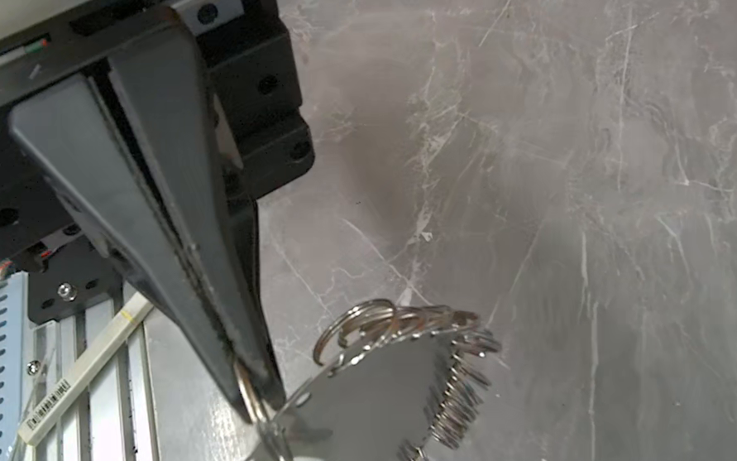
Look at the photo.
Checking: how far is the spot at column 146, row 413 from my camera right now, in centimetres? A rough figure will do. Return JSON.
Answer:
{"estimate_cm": 33}
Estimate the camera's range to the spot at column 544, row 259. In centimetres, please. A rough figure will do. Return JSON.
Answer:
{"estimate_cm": 34}
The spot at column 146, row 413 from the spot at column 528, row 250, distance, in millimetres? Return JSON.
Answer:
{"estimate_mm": 251}
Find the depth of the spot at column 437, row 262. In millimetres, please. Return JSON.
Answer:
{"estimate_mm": 349}
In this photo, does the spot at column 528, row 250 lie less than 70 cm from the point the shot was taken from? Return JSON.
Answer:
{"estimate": true}
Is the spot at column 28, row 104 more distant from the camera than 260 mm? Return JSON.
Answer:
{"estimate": false}
